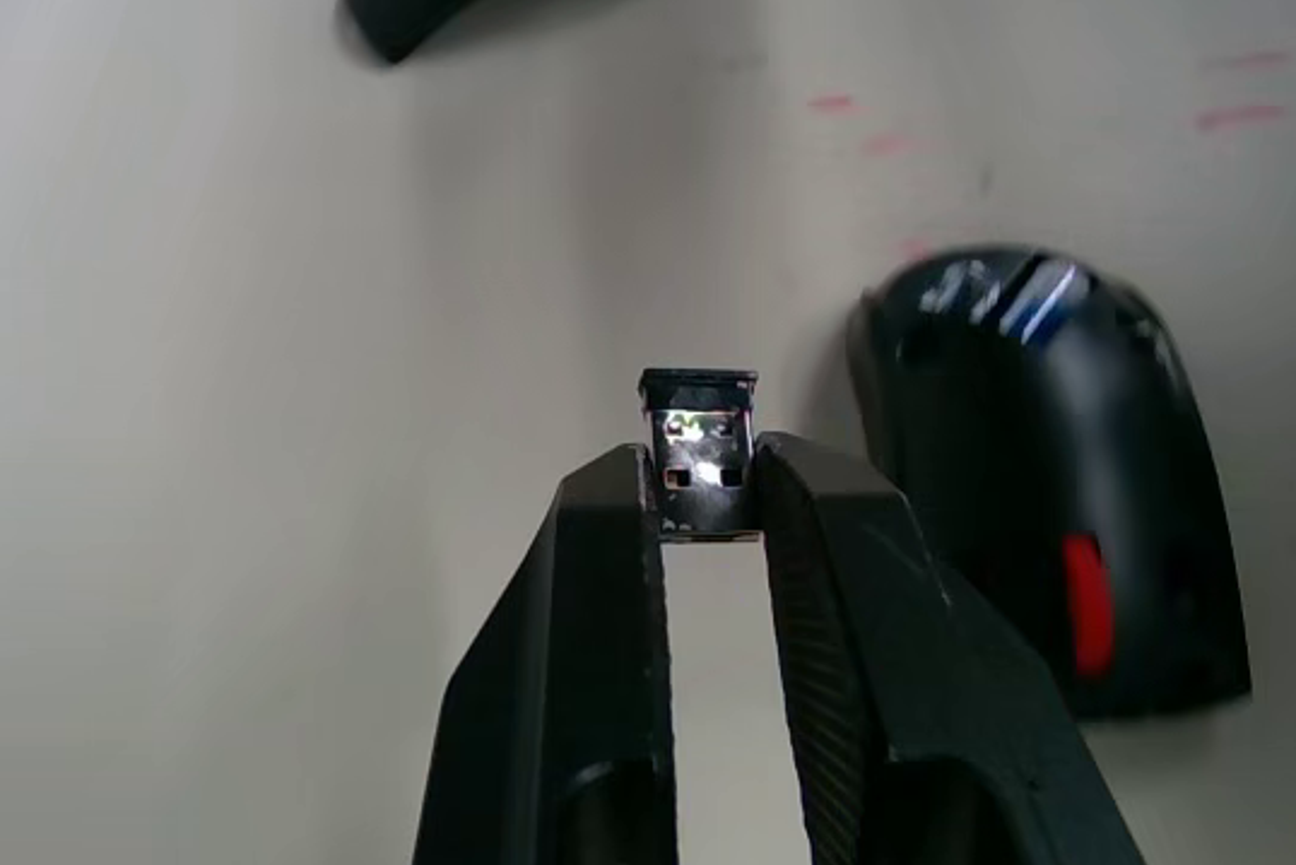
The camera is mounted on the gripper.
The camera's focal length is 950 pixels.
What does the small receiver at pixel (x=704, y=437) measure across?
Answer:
~0.4in
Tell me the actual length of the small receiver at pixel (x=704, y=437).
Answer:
~0.7in
